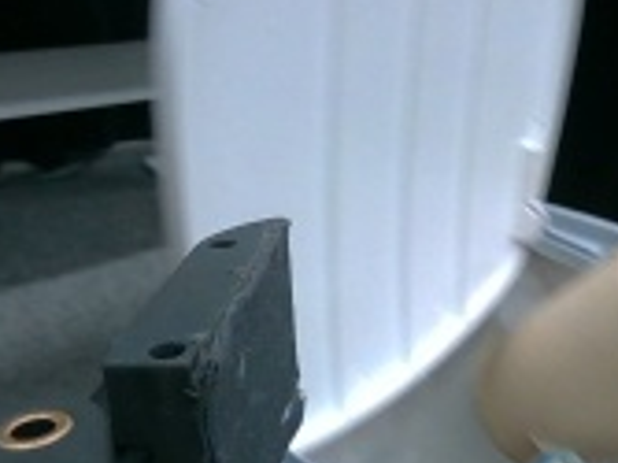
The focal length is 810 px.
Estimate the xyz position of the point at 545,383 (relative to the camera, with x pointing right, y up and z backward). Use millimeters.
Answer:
(77, -49, -251)

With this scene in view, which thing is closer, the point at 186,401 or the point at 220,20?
the point at 186,401

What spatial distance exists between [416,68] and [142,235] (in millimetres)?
1946

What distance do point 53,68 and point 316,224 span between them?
2.02 m

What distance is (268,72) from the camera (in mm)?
167

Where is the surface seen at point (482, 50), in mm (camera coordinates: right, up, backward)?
(50, 52, -229)

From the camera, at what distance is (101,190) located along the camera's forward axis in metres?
2.29

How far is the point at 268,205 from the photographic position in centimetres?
17.9

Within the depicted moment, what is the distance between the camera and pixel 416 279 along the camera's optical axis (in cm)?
23.8

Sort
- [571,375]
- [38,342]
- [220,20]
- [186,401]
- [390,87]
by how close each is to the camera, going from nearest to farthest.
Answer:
[186,401], [220,20], [390,87], [571,375], [38,342]

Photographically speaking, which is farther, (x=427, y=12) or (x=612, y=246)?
(x=612, y=246)

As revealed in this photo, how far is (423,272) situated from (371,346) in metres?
0.03

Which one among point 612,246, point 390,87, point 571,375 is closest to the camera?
point 390,87

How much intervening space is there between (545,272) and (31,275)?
1767 mm

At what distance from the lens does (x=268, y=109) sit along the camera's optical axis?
0.17 meters

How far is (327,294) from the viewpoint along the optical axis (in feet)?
0.67

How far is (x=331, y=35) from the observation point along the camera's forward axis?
178mm

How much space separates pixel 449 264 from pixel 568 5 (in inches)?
3.68

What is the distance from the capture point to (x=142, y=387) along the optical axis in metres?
0.08

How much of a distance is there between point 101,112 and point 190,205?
2.32m

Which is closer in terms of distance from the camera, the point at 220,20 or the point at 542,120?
the point at 220,20

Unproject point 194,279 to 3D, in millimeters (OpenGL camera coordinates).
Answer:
(-12, -6, -93)

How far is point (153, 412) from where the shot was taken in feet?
0.25
